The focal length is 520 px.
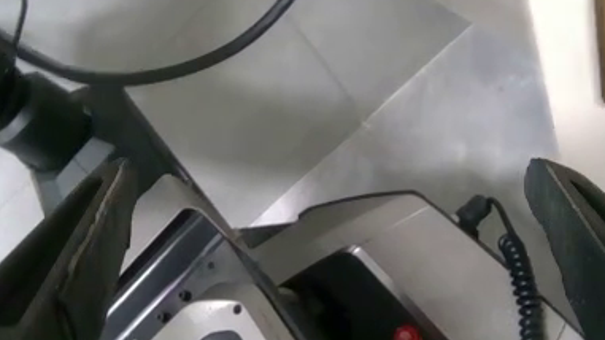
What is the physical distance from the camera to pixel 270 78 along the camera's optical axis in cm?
81.3

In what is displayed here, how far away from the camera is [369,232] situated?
0.720 metres

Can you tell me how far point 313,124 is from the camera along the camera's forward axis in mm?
917

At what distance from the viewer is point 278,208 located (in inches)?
39.57

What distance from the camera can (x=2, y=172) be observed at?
0.691 meters

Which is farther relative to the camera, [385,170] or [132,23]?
[385,170]

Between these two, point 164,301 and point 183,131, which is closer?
point 164,301

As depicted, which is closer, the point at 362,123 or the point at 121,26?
the point at 121,26

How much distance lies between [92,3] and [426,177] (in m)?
0.574

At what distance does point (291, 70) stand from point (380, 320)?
0.401 metres

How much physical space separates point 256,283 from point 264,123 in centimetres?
42.7

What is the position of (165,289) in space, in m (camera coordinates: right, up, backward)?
(-0.133, -0.118, -0.506)

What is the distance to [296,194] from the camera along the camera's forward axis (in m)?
0.999

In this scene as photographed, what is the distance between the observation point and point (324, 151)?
3.210 feet

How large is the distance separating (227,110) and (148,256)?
1.187 ft

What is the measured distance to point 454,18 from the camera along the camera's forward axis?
2.912ft

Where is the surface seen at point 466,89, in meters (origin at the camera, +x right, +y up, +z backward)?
(0.289, 0.140, -0.919)

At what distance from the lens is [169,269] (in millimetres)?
507

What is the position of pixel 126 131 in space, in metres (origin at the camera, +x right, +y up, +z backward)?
(-0.202, 0.044, -0.600)

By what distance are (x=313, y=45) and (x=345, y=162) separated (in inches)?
9.85

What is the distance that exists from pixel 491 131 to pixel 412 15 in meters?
0.231
